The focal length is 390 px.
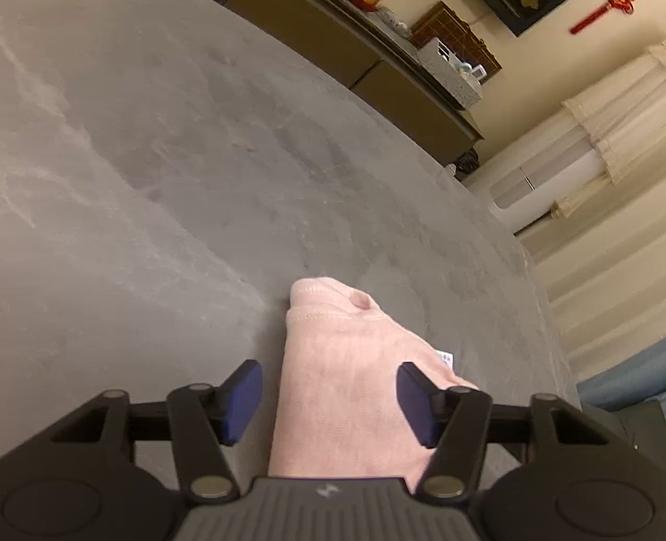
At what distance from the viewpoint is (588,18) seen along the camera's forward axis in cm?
125.9

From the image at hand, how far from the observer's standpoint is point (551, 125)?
1513 millimetres

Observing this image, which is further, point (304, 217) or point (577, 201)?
point (577, 201)

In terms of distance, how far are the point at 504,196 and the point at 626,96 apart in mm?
800

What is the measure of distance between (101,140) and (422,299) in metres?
0.28

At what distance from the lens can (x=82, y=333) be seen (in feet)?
0.45

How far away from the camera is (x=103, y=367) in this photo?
5.34 inches

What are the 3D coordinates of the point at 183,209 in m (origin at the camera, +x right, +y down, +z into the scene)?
(-0.083, -0.034, 0.206)

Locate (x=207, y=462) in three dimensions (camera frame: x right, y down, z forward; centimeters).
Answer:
(-2.4, 3.7, 6.6)

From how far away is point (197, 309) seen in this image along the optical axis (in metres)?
0.18

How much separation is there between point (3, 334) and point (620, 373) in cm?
177.6

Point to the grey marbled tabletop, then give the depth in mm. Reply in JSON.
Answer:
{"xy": [117, 161], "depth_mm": 188}

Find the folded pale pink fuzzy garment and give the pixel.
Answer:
(345, 392)

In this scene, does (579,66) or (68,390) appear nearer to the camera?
(68,390)

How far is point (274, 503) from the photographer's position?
2.22 inches

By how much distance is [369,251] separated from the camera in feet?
1.04

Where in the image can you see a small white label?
(446,359)

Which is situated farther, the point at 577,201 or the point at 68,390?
the point at 577,201

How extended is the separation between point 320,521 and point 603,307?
71.48 inches

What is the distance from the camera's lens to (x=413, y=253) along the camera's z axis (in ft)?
1.21
